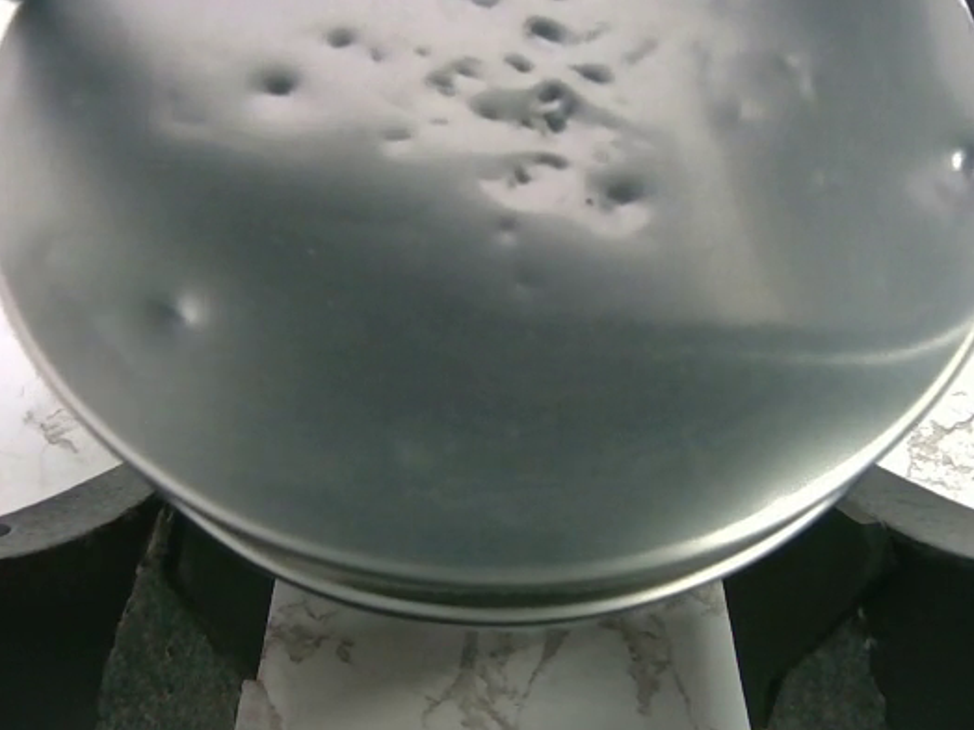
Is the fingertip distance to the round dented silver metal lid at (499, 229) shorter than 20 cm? yep
